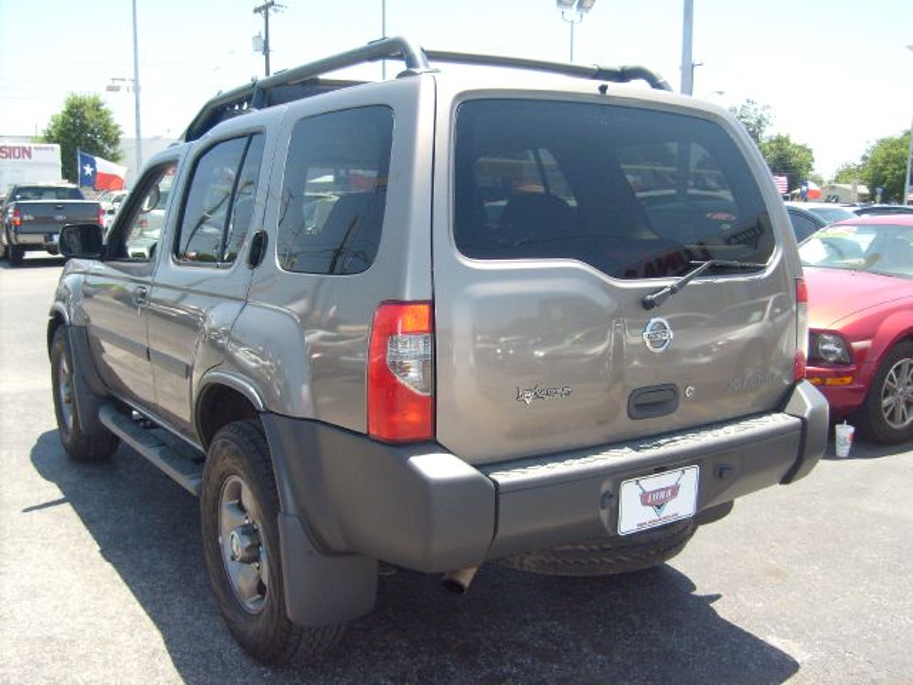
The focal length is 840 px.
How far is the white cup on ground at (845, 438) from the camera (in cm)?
540.2
